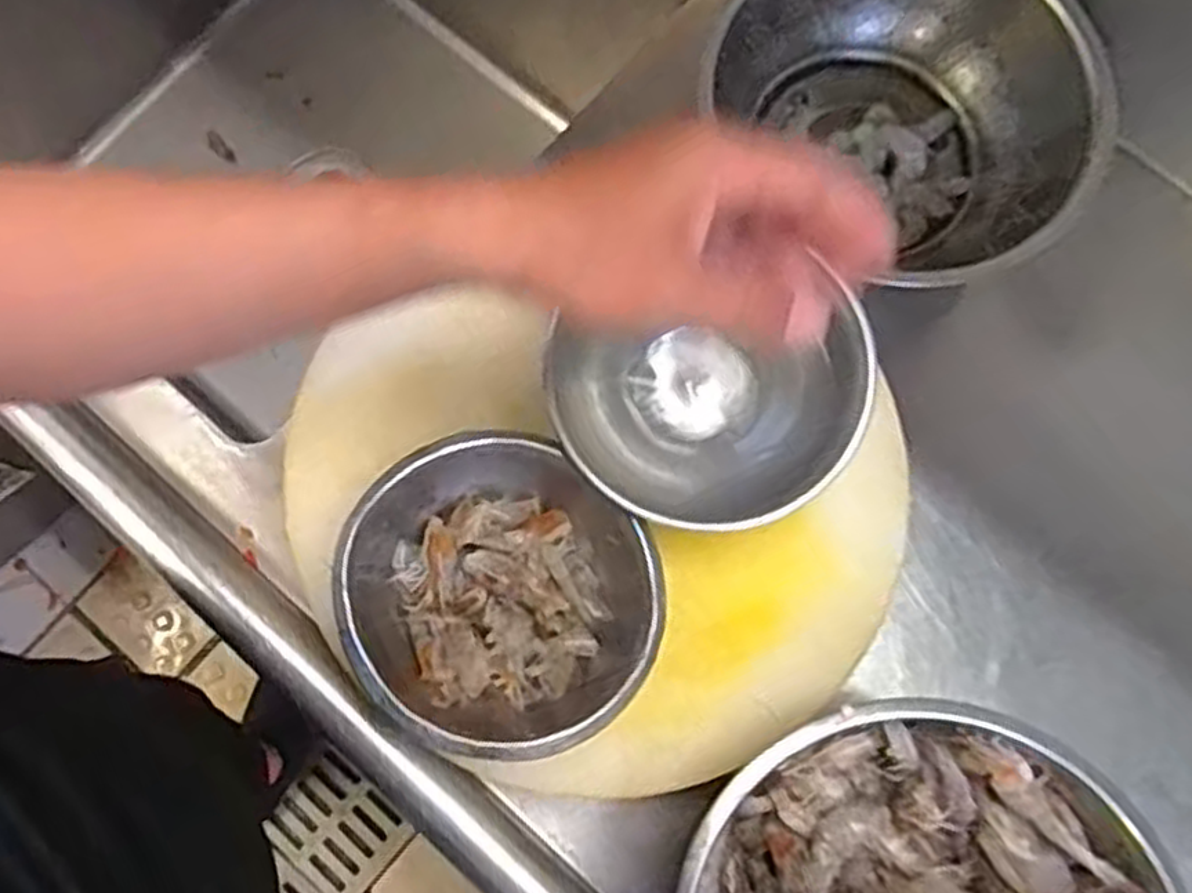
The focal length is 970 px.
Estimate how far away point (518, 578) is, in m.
0.499
